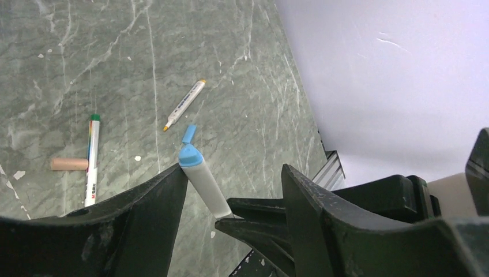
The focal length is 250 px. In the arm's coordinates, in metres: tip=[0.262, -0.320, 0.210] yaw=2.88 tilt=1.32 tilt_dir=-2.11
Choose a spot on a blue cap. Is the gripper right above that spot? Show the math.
Blue cap: at (191, 158)
Spot straight below the gripper: (112, 191)
Offset right in the image ≈ -0.029 m (measured parallel to the ground, though from here the point appears right of the landing spot)
Offset up in the image ≈ 0.000 m
Image right, in the arm's axes = (cos(yaw), sin(yaw)) = (cos(2.88), sin(2.88)) = (-0.966, 0.259)
Image up, in the arm's axes = (-sin(yaw), cos(yaw)) = (-0.259, -0.966)
Move = offset right * image right + offset up * image up = -0.029 * (-0.966, 0.259) + 0.000 * (-0.259, -0.966) = (0.028, -0.008) m
Target = tip + move = (0.262, -0.320) + (0.028, -0.008) = (0.290, -0.328) m
Distance to move = sqrt(0.028^2 + (-0.008)^2) = 0.029 m
Lined up (within 0.02 m)? 0.029 >= 0.02, so no
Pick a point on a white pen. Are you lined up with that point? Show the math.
White pen: at (187, 100)
Spot straight below the gripper: (112, 191)
Offset right in the image ≈ 0.077 m
Offset up in the image ≈ 0.137 m
Image right, in the arm's axes = (cos(yaw), sin(yaw)) = (cos(2.88), sin(2.88)) = (-0.966, 0.259)
Image up, in the arm's axes = (-sin(yaw), cos(yaw)) = (-0.259, -0.966)
Move = offset right * image right + offset up * image up = 0.077 * (-0.966, 0.259) + 0.137 * (-0.259, -0.966) = (-0.110, -0.112) m
Target = tip + move = (0.262, -0.320) + (-0.110, -0.112) = (0.152, -0.432) m
Distance to move = sqrt((-0.110)^2 + (-0.112)^2) = 0.157 m
Lined up (within 0.02 m)? 0.157 >= 0.02, so no
